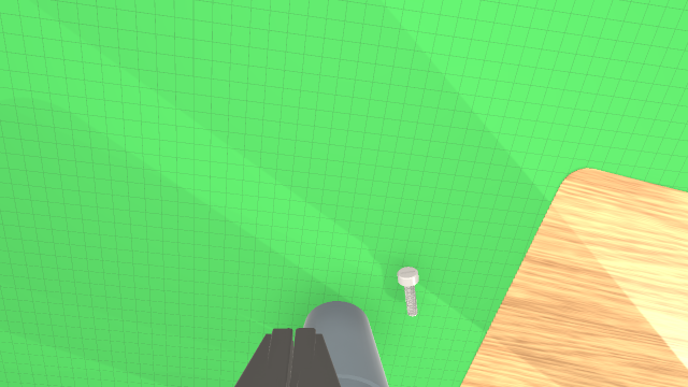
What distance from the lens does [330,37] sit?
0.27 m

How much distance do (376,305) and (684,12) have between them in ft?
0.90

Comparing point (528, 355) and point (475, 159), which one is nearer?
point (475, 159)

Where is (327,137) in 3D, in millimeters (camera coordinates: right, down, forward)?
(-11, -36, 299)

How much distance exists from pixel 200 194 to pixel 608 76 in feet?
0.90

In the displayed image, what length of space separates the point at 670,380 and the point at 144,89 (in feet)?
1.55

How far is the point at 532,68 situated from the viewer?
0.28 meters

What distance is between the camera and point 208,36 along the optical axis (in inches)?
10.68

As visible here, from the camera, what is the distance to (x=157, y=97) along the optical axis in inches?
11.26

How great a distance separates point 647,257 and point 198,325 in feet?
1.13

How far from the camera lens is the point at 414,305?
34.4 centimetres

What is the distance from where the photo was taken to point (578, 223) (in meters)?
0.33

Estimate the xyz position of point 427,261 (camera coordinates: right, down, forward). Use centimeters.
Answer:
(6.1, 5.0, 34.1)

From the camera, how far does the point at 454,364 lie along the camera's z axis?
1.263 ft

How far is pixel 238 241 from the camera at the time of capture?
0.33 meters

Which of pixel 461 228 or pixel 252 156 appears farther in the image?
pixel 461 228

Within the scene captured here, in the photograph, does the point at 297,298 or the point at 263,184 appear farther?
the point at 297,298

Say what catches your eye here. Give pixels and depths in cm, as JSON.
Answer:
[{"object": "bolt", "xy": [409, 281], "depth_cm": 33.0}, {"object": "cup", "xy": [348, 343], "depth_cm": 30.5}]
